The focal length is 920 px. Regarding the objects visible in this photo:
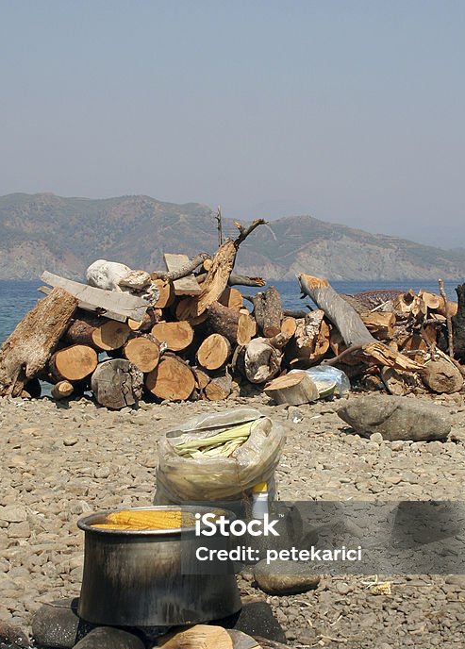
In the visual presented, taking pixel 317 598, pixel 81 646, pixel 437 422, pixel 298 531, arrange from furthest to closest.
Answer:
pixel 437 422, pixel 298 531, pixel 317 598, pixel 81 646

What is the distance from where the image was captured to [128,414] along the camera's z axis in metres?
11.1

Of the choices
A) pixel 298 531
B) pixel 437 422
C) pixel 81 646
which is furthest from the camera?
pixel 437 422

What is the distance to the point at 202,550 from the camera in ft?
15.2

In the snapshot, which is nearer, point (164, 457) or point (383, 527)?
point (164, 457)

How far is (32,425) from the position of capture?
9.97m

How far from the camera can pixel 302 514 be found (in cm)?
696

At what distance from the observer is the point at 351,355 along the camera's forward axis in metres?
12.9

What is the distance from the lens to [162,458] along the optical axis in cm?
570

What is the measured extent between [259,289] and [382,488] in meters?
7.25

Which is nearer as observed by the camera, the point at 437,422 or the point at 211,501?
the point at 211,501

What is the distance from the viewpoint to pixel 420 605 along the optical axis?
531cm

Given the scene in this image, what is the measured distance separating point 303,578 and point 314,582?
0.09 metres

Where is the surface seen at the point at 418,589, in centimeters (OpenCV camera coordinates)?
(114, 163, 559)

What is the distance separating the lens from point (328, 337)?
1345cm

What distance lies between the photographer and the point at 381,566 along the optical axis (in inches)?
238

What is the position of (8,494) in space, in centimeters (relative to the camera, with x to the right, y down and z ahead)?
(-181, 137, 734)

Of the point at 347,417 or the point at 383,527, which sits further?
the point at 347,417

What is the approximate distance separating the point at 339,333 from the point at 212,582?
355 inches

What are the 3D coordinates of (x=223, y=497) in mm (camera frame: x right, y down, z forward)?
(-58, 1068, 5624)

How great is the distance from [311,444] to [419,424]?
1.16 m

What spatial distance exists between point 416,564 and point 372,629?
1.15 m

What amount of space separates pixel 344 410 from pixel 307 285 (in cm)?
466
